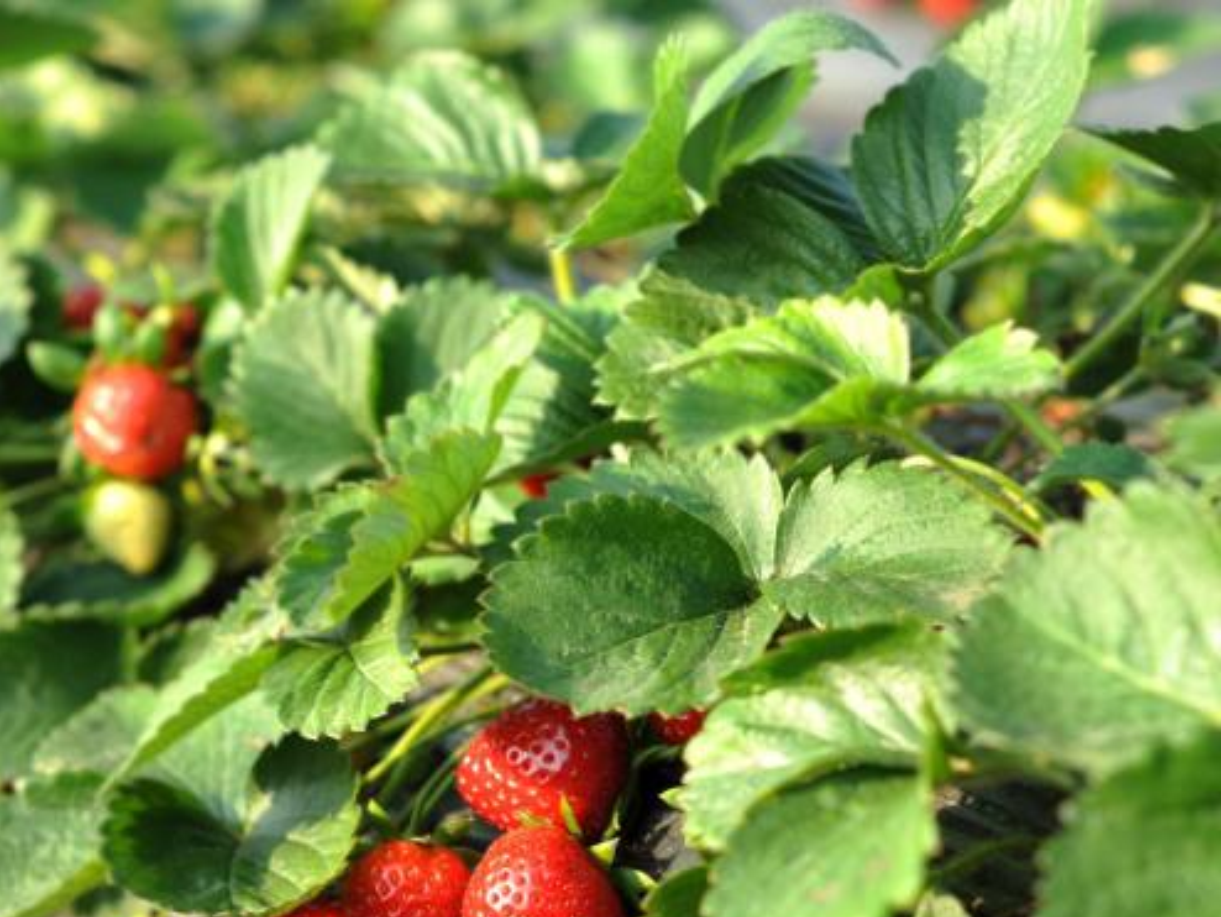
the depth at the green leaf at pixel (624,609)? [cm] 67.1 centimeters.
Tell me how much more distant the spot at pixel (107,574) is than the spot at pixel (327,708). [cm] 17.0 centimeters.
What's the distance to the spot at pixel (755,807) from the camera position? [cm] 61.0 centimeters.
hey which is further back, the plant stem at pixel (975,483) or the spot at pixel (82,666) The spot at pixel (82,666).
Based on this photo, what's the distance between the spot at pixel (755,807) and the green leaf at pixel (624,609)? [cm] 7.5 centimeters.
